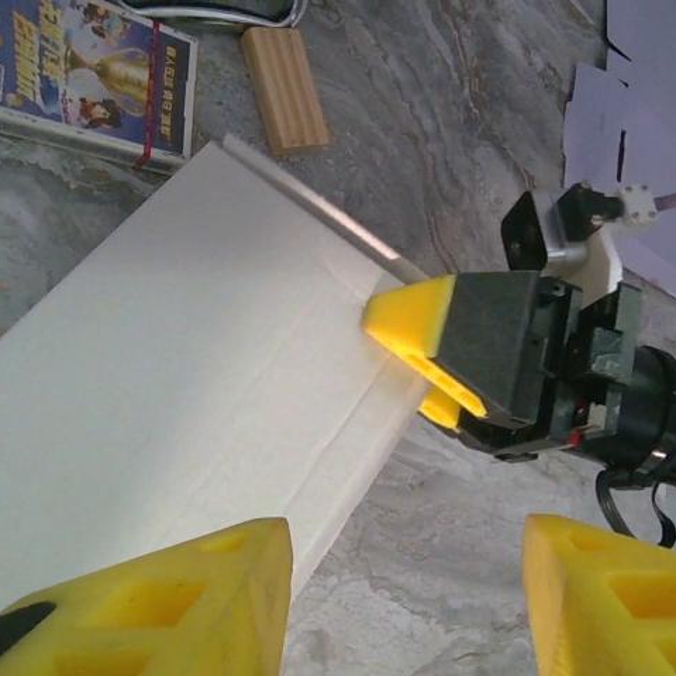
Question: Gripper vs the box at pixel 95,78 in the camera picture: move up or move down to point straight at it?
Answer: Needs to go up.

Question: how far to strafe and how far to raise or lower to aim at the wooden block at pixel 272,49
Measure in cm.
Answer: 6.7 centimeters left and 8.4 centimeters up, roughly.

Question: Is the box at pixel 95,78 left or right of the gripper, and by how much in cm?
Answer: Estimate: 12.5 centimeters left.

Question: fingertips to the wooden block at pixel 272,49, forward component along the gripper's pointing direction only in cm?
Answer: 24.2 centimeters along the approach axis.

Question: Robot, how far forward along the gripper's pointing direction is the box at pixel 95,78 from your fingertips in cm?
Answer: Around 17.3 centimeters to go.

